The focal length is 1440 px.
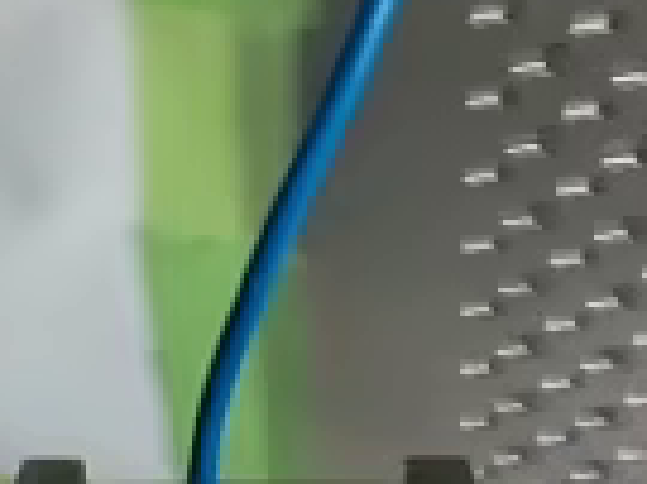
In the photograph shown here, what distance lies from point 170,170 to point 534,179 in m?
0.088

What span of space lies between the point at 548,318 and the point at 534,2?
0.084 m

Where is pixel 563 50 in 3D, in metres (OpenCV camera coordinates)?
(0.048, -0.038, 0.298)

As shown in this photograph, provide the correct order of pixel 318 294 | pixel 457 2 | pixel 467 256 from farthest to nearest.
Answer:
pixel 318 294 → pixel 467 256 → pixel 457 2

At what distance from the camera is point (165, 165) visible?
34.7 centimetres

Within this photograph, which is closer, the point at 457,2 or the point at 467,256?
the point at 457,2

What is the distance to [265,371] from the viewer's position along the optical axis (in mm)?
385

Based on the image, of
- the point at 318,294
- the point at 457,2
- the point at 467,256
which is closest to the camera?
the point at 457,2

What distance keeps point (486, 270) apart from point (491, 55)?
0.191ft

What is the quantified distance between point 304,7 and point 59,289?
0.124 m

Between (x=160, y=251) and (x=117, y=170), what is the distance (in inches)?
1.02

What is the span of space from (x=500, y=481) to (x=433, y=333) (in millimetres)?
53

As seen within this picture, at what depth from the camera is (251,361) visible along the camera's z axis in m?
0.384

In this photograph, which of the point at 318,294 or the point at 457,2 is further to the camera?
the point at 318,294

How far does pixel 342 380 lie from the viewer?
37.7 centimetres

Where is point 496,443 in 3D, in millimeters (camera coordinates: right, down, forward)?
(45, 52, 375)

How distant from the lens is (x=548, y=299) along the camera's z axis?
337 mm

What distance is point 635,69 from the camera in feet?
0.969

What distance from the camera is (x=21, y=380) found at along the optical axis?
425 mm

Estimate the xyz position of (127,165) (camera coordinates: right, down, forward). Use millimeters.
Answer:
(-48, -19, 351)

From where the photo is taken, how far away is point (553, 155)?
0.311m

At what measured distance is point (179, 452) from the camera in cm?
42.3
